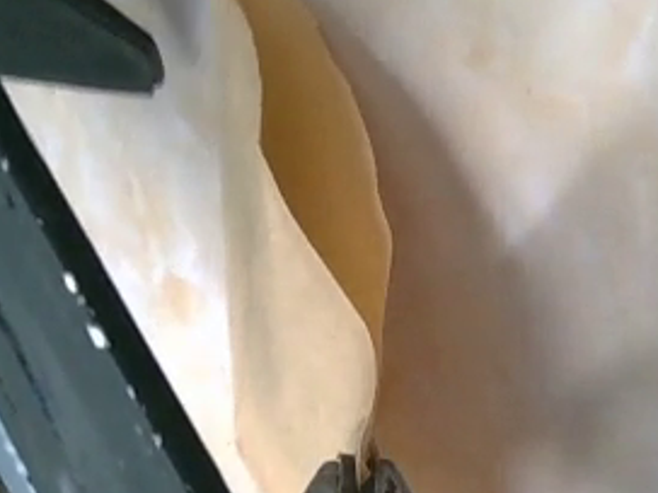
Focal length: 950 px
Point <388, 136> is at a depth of 159 millimetres.
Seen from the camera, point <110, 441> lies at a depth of 297 millimetres.
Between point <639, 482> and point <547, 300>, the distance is 30 millimetres.
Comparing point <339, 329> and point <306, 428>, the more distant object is point <306, 428>.
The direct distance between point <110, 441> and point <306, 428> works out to 153 millimetres.
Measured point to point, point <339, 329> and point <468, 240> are 27 millimetres apart.
